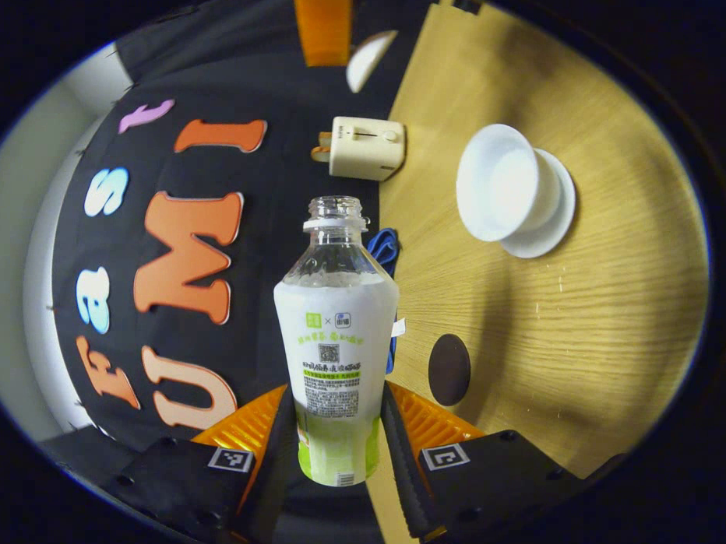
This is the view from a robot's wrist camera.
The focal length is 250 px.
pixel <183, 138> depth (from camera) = 54.0 cm.
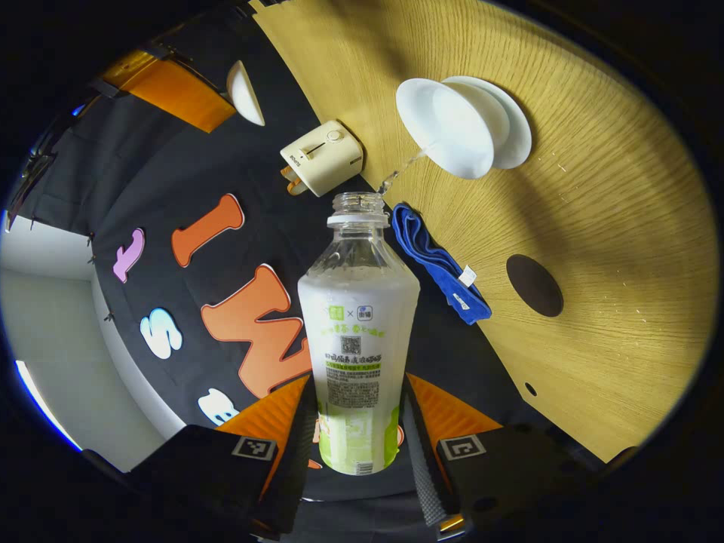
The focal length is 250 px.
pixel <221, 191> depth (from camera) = 63.7 cm.
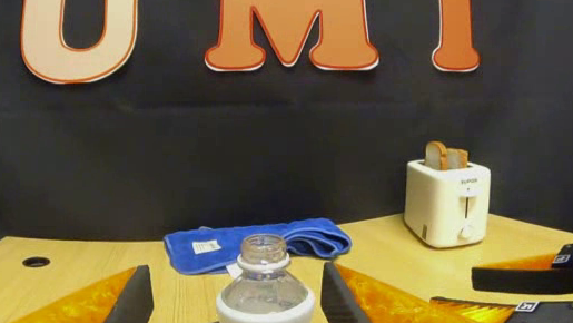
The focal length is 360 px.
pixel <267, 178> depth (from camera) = 72.0 cm.
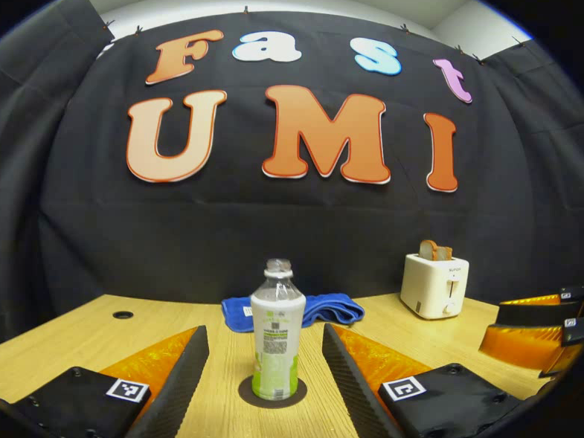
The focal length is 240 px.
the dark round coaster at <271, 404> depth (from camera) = 20.3 cm.
